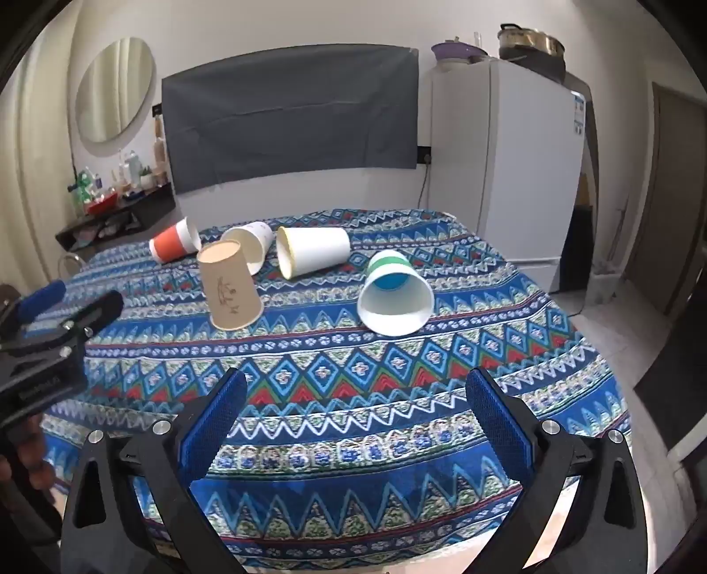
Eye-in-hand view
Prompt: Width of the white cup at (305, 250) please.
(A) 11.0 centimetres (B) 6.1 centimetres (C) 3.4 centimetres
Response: B

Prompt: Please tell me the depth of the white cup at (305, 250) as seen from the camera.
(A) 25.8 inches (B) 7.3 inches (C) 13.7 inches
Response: C

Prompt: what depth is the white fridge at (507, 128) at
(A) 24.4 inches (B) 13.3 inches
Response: A

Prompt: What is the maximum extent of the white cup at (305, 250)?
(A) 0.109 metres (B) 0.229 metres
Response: A

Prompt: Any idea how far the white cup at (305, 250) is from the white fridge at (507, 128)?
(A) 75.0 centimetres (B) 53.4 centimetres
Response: A

